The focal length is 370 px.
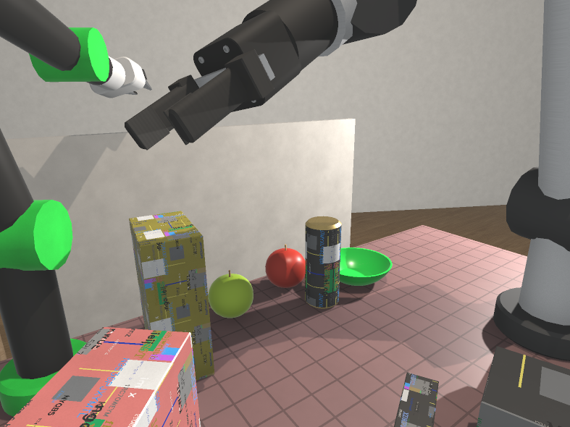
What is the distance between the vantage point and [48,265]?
1.166 feet

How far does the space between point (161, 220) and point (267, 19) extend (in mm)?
253

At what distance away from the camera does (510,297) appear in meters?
0.526

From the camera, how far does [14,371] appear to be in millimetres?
395

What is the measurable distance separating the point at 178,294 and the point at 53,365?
152mm

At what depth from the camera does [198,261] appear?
15.33 inches

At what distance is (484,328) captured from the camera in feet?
1.698

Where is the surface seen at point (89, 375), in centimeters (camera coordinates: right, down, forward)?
(-11.2, 9.3, 21.3)

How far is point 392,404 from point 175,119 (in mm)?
355

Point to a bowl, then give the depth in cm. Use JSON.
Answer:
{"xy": [362, 266], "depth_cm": 69.2}

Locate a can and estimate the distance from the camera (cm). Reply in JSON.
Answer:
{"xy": [322, 261], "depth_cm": 54.1}

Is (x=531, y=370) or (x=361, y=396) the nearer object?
(x=531, y=370)

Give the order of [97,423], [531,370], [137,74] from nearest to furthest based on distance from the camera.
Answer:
[97,423] → [531,370] → [137,74]

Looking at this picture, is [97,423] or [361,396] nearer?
[97,423]

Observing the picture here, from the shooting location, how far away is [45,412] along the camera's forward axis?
0.188 meters

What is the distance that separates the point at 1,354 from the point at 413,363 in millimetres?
1993

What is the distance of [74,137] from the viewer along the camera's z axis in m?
0.676

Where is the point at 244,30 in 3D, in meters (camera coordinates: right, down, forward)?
(-0.029, -0.130, 0.266)

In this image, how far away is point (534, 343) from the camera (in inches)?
18.20

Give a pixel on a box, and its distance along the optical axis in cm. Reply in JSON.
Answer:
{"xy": [174, 281], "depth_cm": 38.3}
